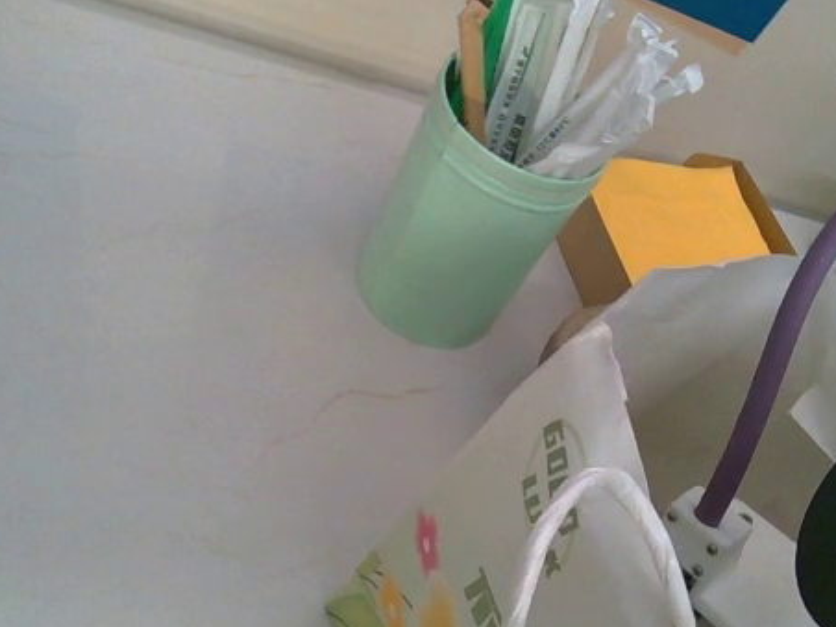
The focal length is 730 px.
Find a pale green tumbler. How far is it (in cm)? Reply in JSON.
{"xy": [467, 226], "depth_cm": 39.7}
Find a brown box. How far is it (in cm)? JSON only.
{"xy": [590, 256], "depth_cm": 55.9}
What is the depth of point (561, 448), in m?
0.17
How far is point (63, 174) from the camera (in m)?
0.43
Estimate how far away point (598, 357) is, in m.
0.16
